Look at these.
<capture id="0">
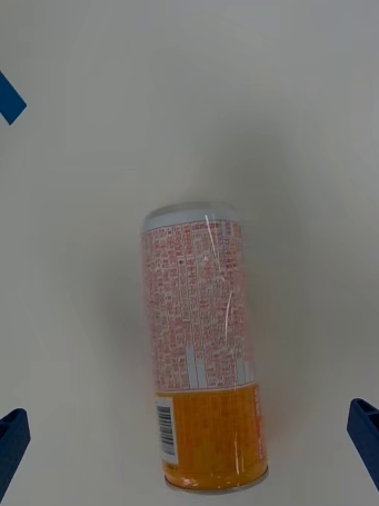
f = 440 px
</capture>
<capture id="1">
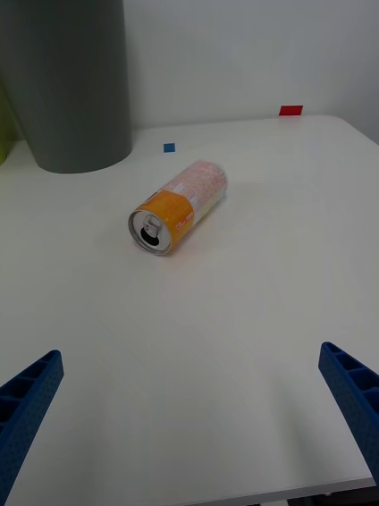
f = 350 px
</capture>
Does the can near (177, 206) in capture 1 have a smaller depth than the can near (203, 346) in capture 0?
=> no
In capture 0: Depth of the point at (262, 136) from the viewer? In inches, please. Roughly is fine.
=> approx. 10 inches
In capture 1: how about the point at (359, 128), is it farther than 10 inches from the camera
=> yes
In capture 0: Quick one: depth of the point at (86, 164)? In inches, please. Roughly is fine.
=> approx. 11 inches
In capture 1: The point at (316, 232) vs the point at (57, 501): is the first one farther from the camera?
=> yes
